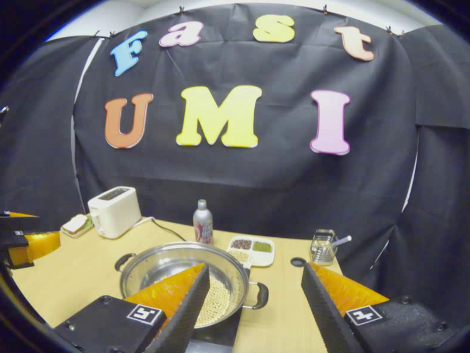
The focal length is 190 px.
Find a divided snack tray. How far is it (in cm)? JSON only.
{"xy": [251, 248], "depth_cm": 64.4}
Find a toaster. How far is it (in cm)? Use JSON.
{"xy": [114, 207], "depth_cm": 58.1}
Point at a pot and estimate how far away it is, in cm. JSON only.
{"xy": [167, 259], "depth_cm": 42.7}
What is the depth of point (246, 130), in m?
0.754
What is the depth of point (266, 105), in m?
0.715
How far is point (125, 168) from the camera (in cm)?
81.5
